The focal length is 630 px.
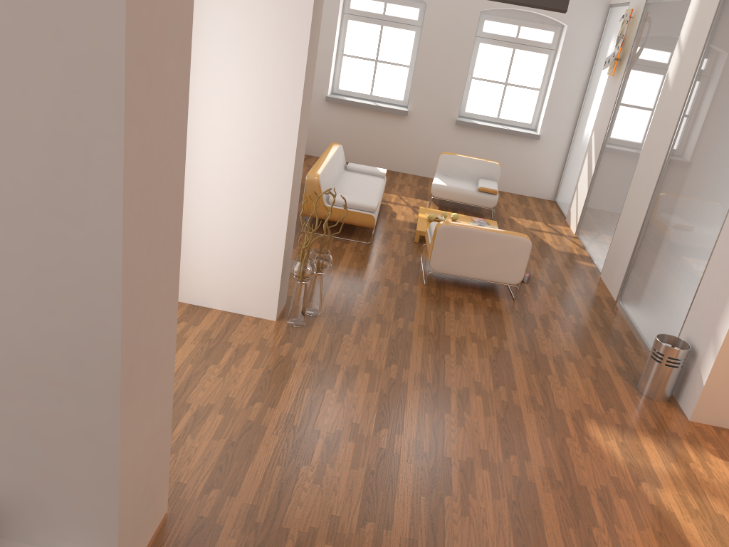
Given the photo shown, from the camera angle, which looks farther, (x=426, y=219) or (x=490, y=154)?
(x=490, y=154)

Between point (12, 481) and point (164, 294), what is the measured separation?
91 cm

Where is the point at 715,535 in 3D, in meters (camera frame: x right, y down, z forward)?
(1.94, 1.45, 3.49)

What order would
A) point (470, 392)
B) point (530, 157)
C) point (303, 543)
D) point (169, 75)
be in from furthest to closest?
point (530, 157) > point (470, 392) > point (303, 543) > point (169, 75)

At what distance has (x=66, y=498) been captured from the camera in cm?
241

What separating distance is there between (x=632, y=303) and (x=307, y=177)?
3537mm

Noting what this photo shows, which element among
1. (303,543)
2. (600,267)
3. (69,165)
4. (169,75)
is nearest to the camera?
(69,165)

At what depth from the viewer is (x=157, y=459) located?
108 inches

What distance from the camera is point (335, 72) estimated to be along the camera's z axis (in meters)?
10.3

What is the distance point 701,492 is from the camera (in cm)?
383

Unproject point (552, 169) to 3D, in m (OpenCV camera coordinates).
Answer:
(3.01, -1.66, 10.14)

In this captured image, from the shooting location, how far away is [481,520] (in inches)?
130

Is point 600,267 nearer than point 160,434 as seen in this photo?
No

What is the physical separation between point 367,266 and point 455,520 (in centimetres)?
338

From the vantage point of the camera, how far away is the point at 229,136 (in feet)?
14.7

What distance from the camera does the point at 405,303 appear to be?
5.67 meters

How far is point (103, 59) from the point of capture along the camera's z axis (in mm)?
1782

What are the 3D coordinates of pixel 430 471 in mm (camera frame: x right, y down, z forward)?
(376, 1133, 3607)

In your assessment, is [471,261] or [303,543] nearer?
[303,543]

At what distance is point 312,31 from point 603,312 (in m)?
3.93

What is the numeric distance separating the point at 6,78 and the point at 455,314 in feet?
14.2

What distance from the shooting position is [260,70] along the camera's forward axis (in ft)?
14.1

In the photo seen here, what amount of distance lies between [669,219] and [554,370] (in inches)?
75.0
